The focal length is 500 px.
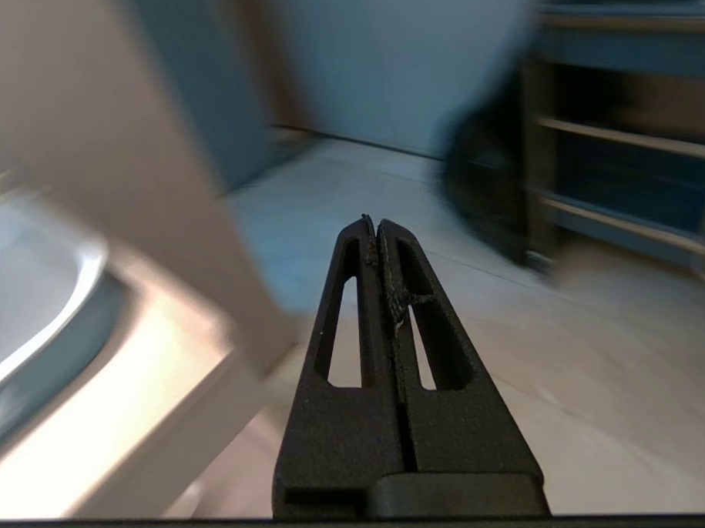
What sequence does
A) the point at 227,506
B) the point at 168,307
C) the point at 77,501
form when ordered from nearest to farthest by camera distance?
the point at 77,501, the point at 168,307, the point at 227,506

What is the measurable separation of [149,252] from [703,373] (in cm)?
134.6

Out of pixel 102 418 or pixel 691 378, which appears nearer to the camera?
pixel 102 418

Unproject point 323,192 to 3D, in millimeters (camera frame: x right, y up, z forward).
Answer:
(-121, 297, 2107)

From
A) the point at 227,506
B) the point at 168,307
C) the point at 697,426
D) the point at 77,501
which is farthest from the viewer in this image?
the point at 697,426

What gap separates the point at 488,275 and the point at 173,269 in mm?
973

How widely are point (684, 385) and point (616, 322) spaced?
22.6 centimetres

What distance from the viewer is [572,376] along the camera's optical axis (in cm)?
132.3

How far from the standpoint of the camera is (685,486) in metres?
1.095

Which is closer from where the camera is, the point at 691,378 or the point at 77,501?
the point at 77,501

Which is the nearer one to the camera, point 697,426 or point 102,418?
point 102,418

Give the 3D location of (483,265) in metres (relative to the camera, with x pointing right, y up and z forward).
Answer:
(0.424, -0.004, 1.659)

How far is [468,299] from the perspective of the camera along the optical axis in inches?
61.73

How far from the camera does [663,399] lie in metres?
1.239

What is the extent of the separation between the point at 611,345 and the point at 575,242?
0.396m

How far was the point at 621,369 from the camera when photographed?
131.2 centimetres

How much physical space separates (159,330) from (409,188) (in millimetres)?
1624

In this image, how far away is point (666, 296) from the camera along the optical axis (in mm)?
1439

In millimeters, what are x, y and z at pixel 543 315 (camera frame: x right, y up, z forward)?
(550, -150, 1474)

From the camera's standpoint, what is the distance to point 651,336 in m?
1.360

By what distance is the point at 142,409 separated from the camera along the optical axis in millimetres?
430

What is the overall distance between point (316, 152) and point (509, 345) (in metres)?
1.328

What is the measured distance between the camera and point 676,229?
124.1 centimetres
